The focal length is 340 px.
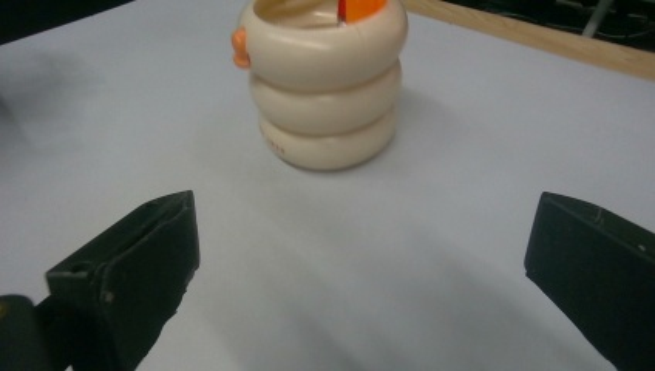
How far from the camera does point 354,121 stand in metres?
0.200

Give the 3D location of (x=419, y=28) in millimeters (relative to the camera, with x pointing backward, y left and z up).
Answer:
(-369, -102, 173)

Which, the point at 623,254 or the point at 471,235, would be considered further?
the point at 471,235

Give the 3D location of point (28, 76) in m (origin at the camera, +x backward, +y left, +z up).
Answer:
(-0.352, 0.315, 0.114)

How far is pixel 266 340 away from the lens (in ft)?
0.544

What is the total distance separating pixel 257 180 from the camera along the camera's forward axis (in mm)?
237

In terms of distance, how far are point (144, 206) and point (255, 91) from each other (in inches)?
5.66

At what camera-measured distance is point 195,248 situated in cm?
8.2

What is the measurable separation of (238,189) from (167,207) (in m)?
0.158

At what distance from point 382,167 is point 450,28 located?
22.5 cm

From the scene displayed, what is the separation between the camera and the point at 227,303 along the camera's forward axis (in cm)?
17.9

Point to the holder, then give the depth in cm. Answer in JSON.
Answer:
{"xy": [326, 85], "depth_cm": 18.1}

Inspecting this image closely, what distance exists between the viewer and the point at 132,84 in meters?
0.331

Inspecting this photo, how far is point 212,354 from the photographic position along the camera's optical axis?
0.535 ft

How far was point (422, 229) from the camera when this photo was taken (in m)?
0.202

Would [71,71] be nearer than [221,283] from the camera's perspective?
No

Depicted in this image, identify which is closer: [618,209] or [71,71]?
[618,209]

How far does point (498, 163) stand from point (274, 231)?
0.159 metres
